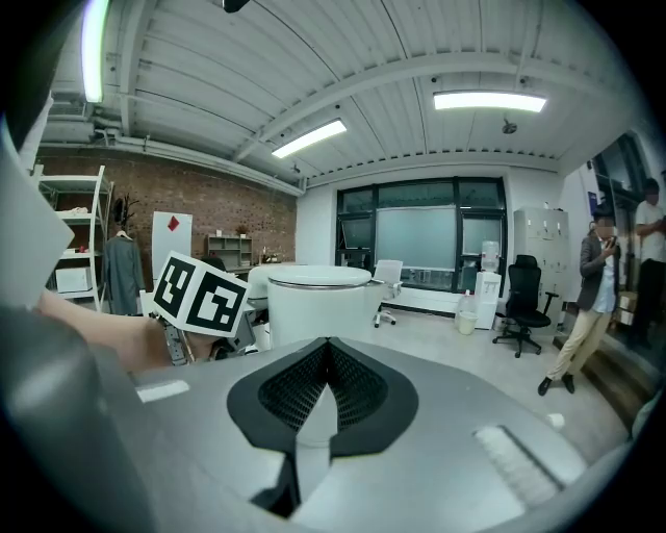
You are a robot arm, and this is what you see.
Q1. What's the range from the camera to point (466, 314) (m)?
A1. 1.69

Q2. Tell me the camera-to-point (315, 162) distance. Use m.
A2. 2.87

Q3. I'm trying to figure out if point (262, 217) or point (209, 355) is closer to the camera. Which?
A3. point (209, 355)

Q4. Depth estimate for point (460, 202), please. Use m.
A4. 2.37

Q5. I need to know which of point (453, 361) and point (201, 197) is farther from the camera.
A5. point (201, 197)

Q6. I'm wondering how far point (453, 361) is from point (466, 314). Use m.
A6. 0.82

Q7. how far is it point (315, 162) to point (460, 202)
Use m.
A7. 2.92

